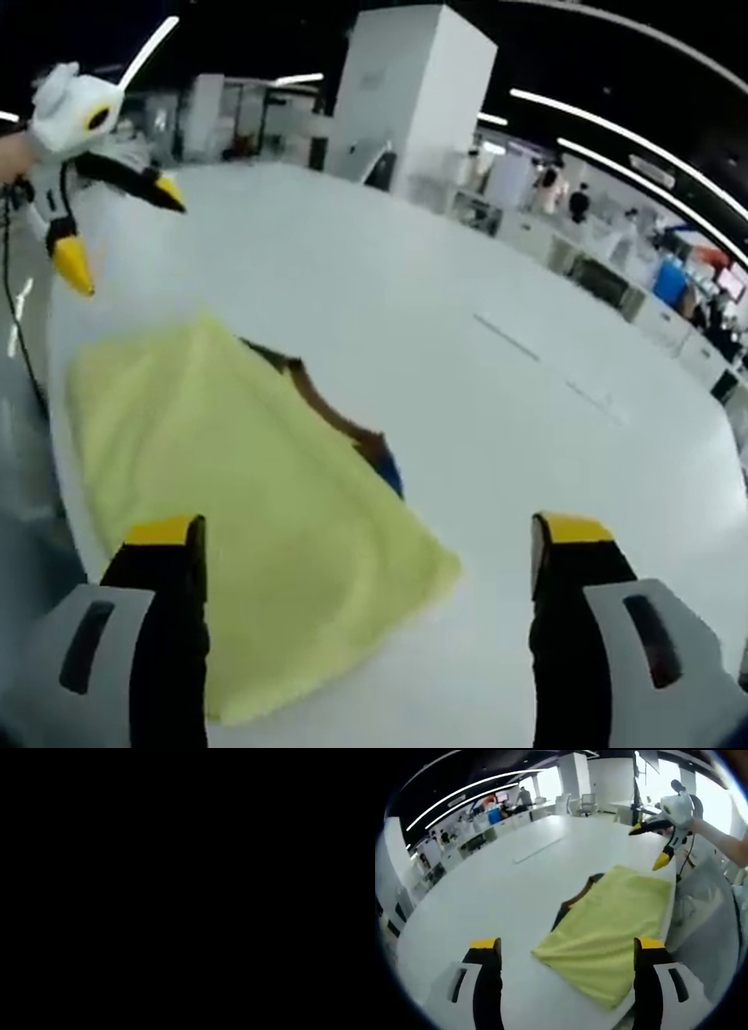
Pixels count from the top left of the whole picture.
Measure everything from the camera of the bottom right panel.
| the spot at pixel (505,887)/the yellow garment seen at (608,928) closer to camera | The yellow garment seen at (608,928). |
| the spot at pixel (543,828) distance to camera | 32.7 inches. |
| closer to viewer the spot at pixel (536,826) vs the spot at pixel (606,784) | The spot at pixel (536,826). |
